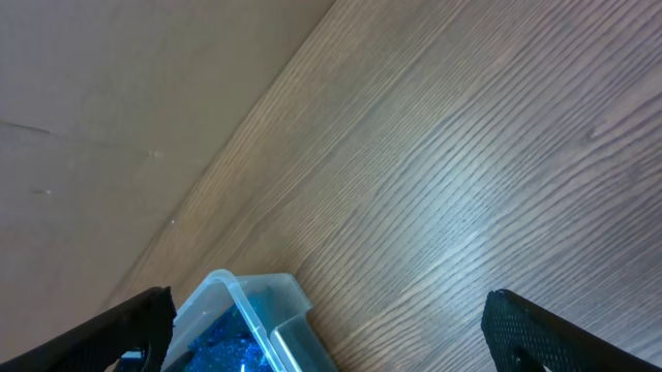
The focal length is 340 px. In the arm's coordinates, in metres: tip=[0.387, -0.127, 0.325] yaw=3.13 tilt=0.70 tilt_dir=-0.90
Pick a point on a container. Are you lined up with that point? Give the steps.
Container: pixel (279, 305)
Going straight down, the gripper lands at: (464, 239)
Offset right in the picture ≈ -0.226 m
Offset up in the picture ≈ -0.091 m
Picture right, in the arm's axes = (cos(yaw), sin(yaw)) = (cos(3.13), sin(3.13)) = (-1.000, 0.012)
Picture up, in the arm's axes = (-sin(yaw), cos(yaw)) = (-0.012, -1.000)
Move = offset right × picture right + offset up × picture up = -0.226 × (-1.000, 0.012) + (-0.091) × (-0.012, -1.000) = (0.227, 0.088) m
New position = tip + move = (0.387, -0.127) + (0.227, 0.088) = (0.614, -0.039) m
Distance to move = √(0.227² + 0.088²) = 0.243 m
Lined up (within 0.02 m)? 0.243 ≥ 0.02, so no
